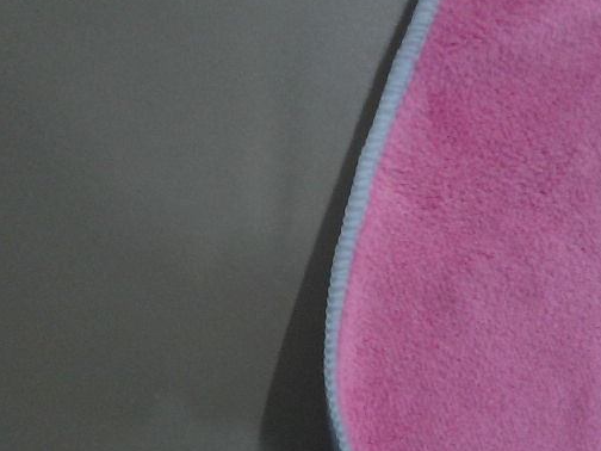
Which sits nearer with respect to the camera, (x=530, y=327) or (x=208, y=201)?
(x=208, y=201)

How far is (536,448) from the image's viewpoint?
19.0 centimetres

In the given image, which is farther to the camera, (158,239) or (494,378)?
(494,378)

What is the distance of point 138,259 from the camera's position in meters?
0.16

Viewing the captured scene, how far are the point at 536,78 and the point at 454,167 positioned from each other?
42 mm

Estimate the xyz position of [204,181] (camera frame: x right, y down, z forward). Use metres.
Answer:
(-0.027, -0.012, 0.159)

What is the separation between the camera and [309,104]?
0.17m

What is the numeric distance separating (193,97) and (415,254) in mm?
82

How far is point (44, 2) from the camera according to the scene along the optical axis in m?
0.15

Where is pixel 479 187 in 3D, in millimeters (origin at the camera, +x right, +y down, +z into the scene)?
(58, -12, 178)

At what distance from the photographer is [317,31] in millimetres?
165

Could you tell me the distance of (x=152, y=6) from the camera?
6.04 inches

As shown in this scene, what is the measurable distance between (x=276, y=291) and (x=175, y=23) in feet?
0.27

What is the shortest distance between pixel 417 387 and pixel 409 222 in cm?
5.4

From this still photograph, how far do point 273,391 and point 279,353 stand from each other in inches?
0.46

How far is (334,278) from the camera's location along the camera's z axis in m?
0.17

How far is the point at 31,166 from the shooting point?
0.15 meters

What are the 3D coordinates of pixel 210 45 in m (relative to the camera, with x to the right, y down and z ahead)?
(-0.025, -0.050, 0.158)

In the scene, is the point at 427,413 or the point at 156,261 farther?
the point at 427,413

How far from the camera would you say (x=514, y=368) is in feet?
0.61

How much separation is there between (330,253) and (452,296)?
0.142 feet
